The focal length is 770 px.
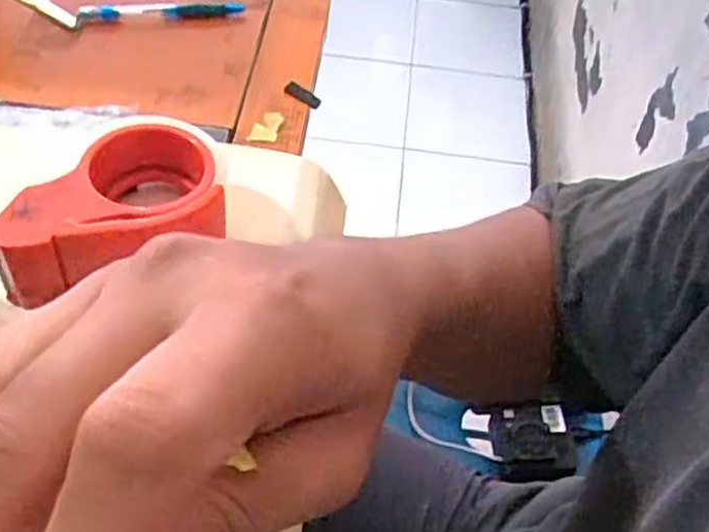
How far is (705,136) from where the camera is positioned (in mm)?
886

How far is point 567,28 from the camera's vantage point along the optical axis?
5.172 feet

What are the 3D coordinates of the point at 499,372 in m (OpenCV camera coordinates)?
(0.073, 0.054, 0.390)

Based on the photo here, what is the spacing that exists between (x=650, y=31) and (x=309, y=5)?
61.5cm

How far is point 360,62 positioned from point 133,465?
1811 millimetres

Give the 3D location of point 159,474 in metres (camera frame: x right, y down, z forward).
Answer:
(-0.031, 0.033, 0.120)

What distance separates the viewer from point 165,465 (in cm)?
12.0

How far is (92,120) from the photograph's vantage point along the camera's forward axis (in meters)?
0.554

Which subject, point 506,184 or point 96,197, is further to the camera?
point 506,184

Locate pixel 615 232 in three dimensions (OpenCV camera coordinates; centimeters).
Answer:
(12.0, -1.5, 35.4)

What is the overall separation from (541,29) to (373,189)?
545 millimetres

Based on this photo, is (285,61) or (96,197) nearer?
(96,197)

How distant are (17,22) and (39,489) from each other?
61.3cm

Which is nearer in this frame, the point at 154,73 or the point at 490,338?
the point at 490,338

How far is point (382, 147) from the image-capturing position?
1722 millimetres

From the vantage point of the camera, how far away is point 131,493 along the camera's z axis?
0.118 metres

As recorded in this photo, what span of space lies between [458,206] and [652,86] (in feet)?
2.495

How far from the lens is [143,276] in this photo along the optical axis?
6.57 inches

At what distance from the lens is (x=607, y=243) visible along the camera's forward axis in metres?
0.354

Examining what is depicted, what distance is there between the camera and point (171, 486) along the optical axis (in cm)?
12.1

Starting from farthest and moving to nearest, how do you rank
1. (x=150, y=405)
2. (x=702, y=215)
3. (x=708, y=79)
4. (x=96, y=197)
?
(x=708, y=79) → (x=96, y=197) → (x=702, y=215) → (x=150, y=405)

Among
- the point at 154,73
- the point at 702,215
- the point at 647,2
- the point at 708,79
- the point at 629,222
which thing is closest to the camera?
the point at 702,215

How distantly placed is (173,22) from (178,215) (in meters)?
0.261
